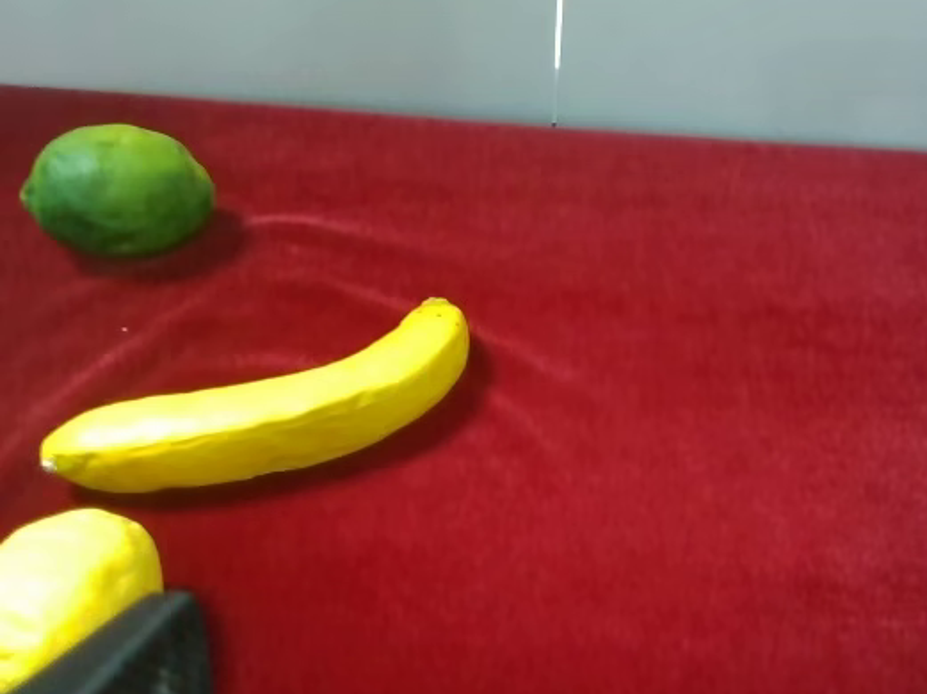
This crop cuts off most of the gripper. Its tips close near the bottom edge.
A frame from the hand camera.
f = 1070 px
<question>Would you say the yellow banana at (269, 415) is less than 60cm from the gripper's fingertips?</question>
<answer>Yes</answer>
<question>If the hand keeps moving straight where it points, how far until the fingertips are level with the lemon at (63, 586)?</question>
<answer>Approx. 21cm</answer>
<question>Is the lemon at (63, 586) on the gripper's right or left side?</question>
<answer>Left</answer>
